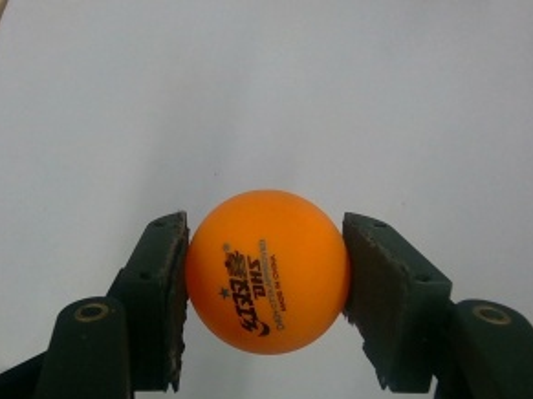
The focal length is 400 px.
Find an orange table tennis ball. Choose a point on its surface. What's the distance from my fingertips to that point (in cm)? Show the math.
Where the fingertips would meet: pixel (264, 246), depth ≈ 11.4 cm
Orange table tennis ball: pixel (266, 260), depth ≈ 7.4 cm
Forward = object depth - fingertip depth = 7.4 - 11.4 = -4.0 cm
Right of the fingertips ≈ -0.3 cm
Down from the fingertips ≈ 0.0 cm
Distance = √(forward² + right² + down²) = √((-4.0)² + (-0.3)² + 0.0²) = 4.0 cm
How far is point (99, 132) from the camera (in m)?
0.327
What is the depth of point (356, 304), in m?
0.086
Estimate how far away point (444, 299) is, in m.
0.067
